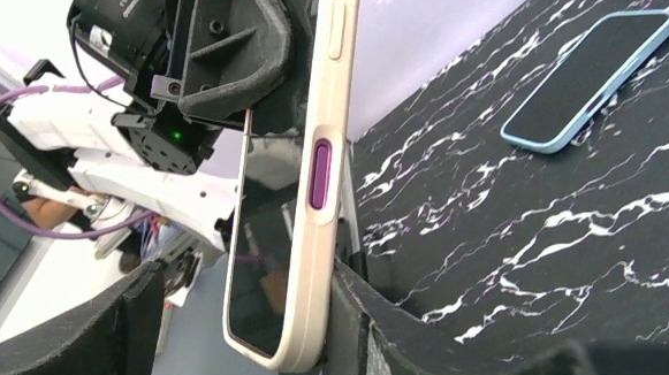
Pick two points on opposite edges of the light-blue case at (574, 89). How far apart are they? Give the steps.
True size ~ 15.9 cm
Edge pixels: (521, 147), (650, 9)
Apparent size = sqrt((650 - 521)**2 + (147 - 9)**2) = 189 px
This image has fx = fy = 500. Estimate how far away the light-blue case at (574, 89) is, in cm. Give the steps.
Distance from the camera = focal length * true size / apparent size = 500 * 15.9 / 189 = 42.1 cm
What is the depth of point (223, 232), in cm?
49.9
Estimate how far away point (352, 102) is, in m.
0.74
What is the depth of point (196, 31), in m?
0.22
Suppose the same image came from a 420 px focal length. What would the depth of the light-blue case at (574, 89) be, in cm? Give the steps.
Distance from the camera = focal length * true size / apparent size = 420 * 15.9 / 189 = 35.3 cm
